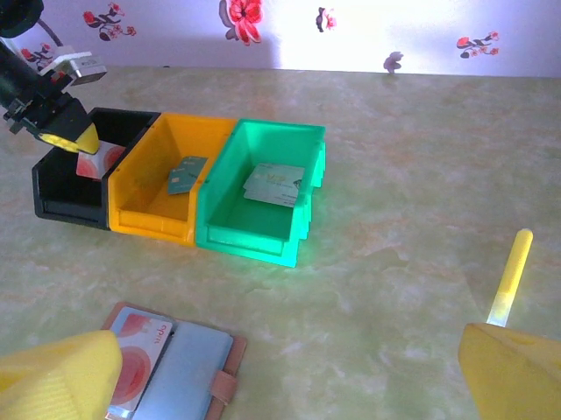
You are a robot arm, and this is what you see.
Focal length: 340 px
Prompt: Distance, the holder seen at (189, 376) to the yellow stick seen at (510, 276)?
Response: A string stretched from the holder seen at (189, 376) to the yellow stick seen at (510, 276) would measure 13.5 in.

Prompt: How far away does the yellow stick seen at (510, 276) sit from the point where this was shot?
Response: The camera depth at the yellow stick seen at (510, 276) is 14.1 in.

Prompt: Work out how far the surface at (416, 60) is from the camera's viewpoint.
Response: Along the camera's viewing axis, the surface at (416, 60) is 24.7 in out.

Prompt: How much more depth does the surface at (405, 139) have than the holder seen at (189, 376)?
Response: How much farther the surface at (405, 139) is than the holder seen at (189, 376) from the camera: 8.2 in.

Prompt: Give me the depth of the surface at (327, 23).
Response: In this image, the depth of the surface at (327, 23) is roughly 24.2 in.

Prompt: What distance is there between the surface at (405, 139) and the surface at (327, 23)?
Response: Straight-line distance, the surface at (405, 139) to the surface at (327, 23): 10.6 in.

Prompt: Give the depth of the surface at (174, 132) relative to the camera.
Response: The photo places the surface at (174, 132) at a depth of 20.0 in.

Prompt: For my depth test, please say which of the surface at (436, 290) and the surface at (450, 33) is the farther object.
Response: Of the surface at (436, 290) and the surface at (450, 33), the more distant from the viewpoint is the surface at (450, 33).

